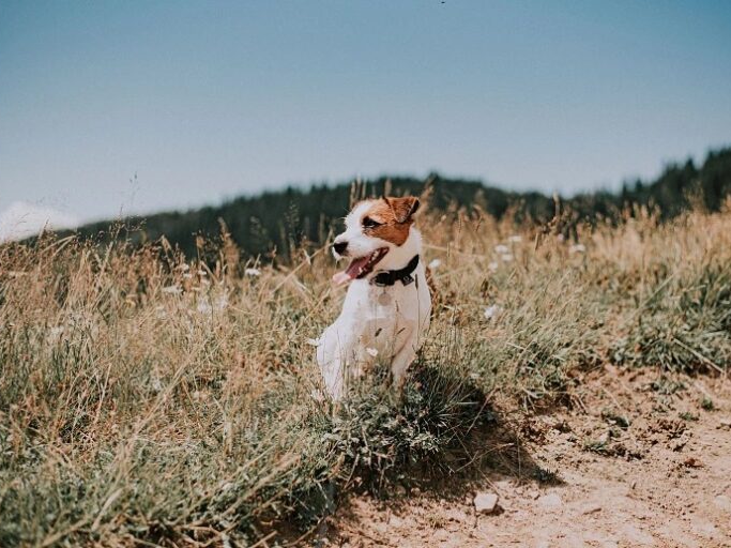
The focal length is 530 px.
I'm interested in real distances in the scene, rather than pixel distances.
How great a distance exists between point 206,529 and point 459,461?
1528mm

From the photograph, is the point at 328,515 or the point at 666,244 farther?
the point at 666,244

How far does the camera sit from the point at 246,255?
652cm

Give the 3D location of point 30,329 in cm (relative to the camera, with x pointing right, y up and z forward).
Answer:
(-200, -33, 325)

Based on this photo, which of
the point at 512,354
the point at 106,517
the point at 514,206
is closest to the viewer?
the point at 106,517

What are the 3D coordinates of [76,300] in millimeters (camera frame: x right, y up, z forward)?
(-1797, -163, 3367)

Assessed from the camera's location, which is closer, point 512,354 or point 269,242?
point 512,354

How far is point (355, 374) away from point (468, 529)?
978mm

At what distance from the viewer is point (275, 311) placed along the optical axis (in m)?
4.28

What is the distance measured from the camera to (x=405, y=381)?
3072mm

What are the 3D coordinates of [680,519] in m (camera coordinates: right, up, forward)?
(1.69, -1.32, 2.83)

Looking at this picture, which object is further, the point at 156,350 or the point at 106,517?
the point at 156,350

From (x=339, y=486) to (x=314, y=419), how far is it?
0.38 m

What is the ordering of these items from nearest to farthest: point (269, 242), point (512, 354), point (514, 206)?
point (512, 354) < point (269, 242) < point (514, 206)

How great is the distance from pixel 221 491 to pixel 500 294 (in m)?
3.12

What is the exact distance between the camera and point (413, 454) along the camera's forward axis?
2.96 meters

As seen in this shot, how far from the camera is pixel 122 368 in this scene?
307 centimetres

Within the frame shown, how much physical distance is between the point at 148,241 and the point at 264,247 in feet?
3.83

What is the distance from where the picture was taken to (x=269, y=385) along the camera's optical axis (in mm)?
3141

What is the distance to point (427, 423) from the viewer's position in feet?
10.1

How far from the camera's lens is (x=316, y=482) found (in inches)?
102

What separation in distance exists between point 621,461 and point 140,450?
280cm

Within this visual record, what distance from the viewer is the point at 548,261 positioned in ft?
18.8
